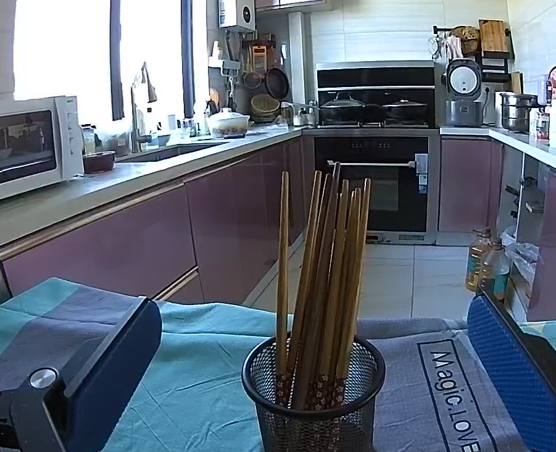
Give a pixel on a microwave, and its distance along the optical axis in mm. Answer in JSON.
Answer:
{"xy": [25, 144], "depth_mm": 805}

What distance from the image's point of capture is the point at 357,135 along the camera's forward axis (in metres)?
2.279

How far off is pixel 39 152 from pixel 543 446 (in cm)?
107.3

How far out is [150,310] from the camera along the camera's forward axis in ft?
0.334

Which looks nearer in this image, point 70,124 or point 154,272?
point 70,124

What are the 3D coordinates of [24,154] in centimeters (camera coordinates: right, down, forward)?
(-65.8, -16.8, 80.8)

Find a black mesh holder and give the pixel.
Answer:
[315,415]

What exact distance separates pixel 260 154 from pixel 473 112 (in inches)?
54.19

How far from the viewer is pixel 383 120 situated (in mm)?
2330

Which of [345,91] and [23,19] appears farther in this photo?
[345,91]

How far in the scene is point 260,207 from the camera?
1870 mm

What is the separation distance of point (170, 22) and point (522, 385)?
8.200ft

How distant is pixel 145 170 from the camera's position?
3.589ft

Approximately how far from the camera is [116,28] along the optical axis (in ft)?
5.261

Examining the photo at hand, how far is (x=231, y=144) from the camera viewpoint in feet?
5.305

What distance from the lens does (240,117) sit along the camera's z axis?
6.835 ft

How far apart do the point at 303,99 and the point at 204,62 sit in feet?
2.797

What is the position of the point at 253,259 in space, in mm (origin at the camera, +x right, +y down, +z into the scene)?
(-118, 158, 1807)
